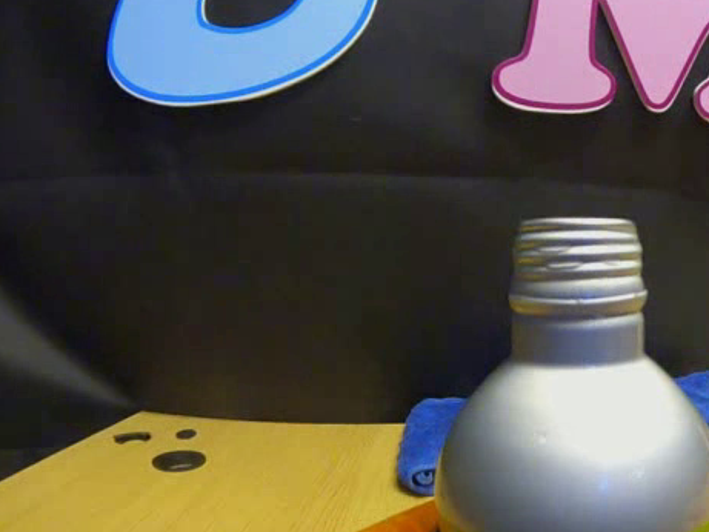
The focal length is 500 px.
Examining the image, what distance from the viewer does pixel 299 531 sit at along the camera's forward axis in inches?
10.69

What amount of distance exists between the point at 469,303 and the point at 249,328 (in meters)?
0.200

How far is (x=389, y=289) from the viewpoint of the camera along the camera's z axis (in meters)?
0.414

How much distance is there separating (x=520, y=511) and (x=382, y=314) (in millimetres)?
351

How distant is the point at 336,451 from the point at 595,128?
38.3 centimetres

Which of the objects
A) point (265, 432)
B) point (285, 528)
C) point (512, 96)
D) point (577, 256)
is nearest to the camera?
point (577, 256)

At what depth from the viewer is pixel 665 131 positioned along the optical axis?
0.350m

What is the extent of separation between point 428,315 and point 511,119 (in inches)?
7.84

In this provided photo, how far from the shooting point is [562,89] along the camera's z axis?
35.1 cm

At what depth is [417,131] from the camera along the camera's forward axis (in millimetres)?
379

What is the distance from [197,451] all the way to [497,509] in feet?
1.341

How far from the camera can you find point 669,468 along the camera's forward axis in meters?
0.062

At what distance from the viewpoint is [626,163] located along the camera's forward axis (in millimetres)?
363

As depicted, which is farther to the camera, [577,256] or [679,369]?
[679,369]

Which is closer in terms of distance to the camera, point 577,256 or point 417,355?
point 577,256

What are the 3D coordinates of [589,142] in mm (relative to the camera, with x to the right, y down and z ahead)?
(189, -121, 363)

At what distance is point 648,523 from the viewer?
59 millimetres

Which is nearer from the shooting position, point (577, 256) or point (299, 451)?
point (577, 256)

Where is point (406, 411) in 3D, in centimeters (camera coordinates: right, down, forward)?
(4.2, 15.4, 44.8)

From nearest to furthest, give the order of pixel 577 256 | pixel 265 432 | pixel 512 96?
pixel 577 256 < pixel 512 96 < pixel 265 432

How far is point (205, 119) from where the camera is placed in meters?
0.401

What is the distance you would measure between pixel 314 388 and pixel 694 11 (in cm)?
53.2

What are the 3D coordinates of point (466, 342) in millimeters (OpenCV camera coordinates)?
(97, 76, 420)
